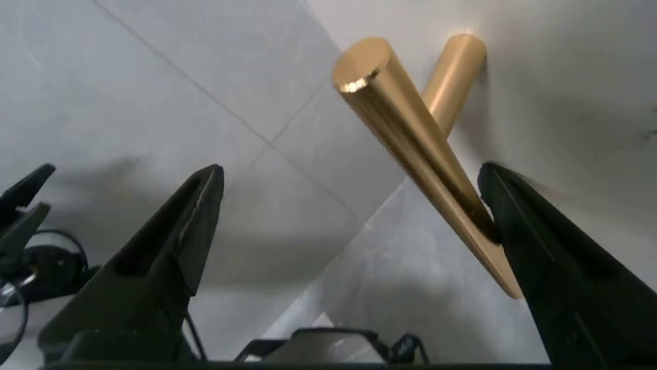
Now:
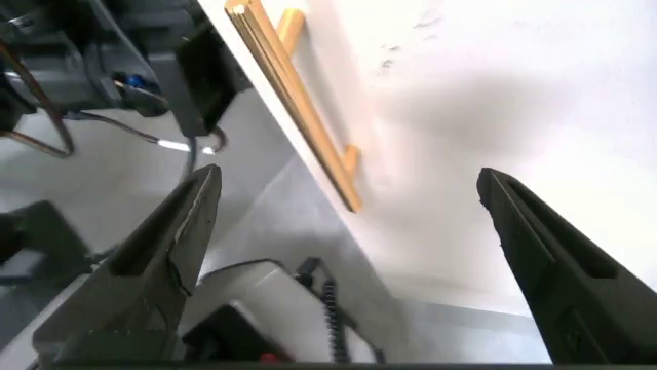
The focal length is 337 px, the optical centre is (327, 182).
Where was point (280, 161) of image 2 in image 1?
[389, 191]
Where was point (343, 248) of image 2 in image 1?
[457, 302]
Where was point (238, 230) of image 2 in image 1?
[341, 259]
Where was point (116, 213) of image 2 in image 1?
[225, 244]
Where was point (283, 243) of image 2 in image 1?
[388, 281]
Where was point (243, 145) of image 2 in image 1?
[350, 177]
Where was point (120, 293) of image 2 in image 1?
on the gripper
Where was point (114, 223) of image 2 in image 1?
[223, 253]
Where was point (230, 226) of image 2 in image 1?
[333, 255]
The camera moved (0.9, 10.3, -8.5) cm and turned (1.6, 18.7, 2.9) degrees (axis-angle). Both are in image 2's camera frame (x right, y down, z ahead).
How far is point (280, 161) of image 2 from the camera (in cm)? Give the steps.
Match in image 1: (389, 191)
Lens distortion: small
Corrected for the turn = (389, 191) rotated by (-1.6, -18.7, -2.9) degrees = (279, 200)
Parallax in y = 200 - 161 = 39 px
Pixels from centre = 200 - 182 = 18 px
Depth = (focal length * move down - pixels from centre * move ahead) / parallax = (337 * 10.3 - 18 * (-8.5)) / 39 = (3471.1 - (-153)) / 39 = 3624.1 / 39 = 92.9 cm
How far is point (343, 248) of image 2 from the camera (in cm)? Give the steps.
Match in image 1: (457, 302)
Lens distortion: small
Corrected for the turn = (457, 302) rotated by (-1.6, -18.7, -2.9) degrees = (347, 300)
Parallax in y = 300 - 248 = 52 px
Pixels from centre = 300 - 182 = 118 px
Depth = (focal length * move down - pixels from centre * move ahead) / parallax = (337 * 10.3 - 118 * (-8.5)) / 52 = (3471.1 - (-1003)) / 52 = 4474.1 / 52 = 86.0 cm
